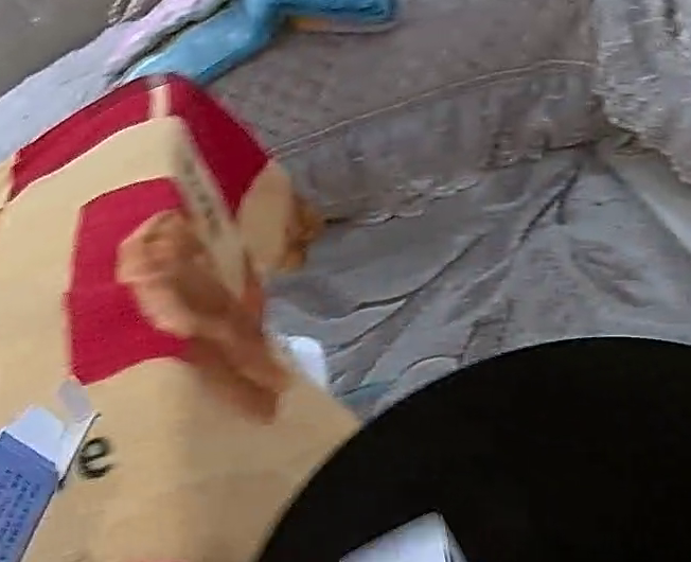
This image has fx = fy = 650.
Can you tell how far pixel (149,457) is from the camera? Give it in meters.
It's about 0.206 m away.

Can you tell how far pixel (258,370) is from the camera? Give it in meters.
It's about 0.296 m away.

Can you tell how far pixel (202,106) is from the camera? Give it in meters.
It's about 0.494 m away.

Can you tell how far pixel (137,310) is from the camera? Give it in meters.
It's about 0.267 m away.

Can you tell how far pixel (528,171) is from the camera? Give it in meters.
It's about 1.075 m away.

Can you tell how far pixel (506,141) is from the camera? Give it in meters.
It's about 1.060 m away.

